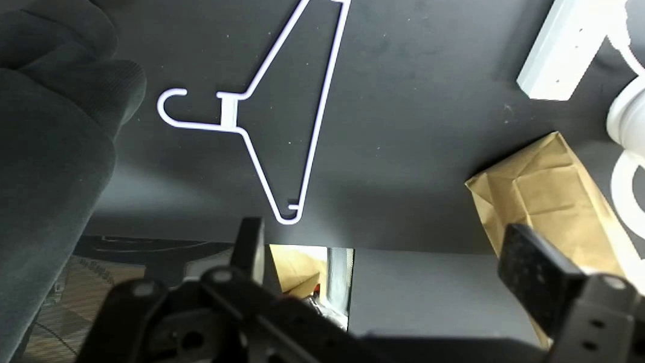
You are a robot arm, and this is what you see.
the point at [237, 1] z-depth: 458 millimeters.
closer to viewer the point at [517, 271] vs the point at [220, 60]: The point at [517, 271].
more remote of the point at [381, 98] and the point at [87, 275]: The point at [87, 275].
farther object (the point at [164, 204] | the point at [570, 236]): The point at [164, 204].
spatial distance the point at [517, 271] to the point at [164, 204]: 572 millimeters.
